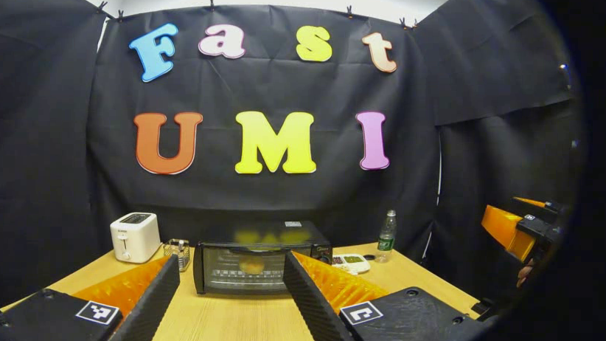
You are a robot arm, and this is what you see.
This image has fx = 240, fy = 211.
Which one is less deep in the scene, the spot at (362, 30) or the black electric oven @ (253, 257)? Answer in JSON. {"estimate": "black electric oven @ (253, 257)"}
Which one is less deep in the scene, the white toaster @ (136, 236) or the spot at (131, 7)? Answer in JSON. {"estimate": "white toaster @ (136, 236)"}
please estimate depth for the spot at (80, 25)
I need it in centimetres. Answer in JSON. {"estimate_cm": 51.4}
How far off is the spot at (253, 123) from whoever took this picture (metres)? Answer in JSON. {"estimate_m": 0.962}
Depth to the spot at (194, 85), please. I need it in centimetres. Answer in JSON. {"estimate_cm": 91.1}
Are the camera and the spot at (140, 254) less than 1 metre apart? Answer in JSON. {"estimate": true}
